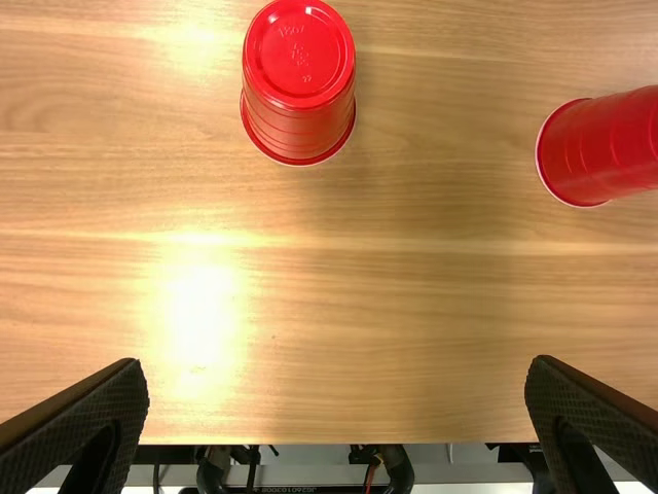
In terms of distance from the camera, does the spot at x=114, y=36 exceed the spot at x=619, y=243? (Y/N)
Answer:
N
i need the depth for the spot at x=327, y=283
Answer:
34.6 centimetres
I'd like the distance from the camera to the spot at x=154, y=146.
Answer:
32.4 centimetres
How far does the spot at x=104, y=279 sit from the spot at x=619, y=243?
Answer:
45.6 centimetres
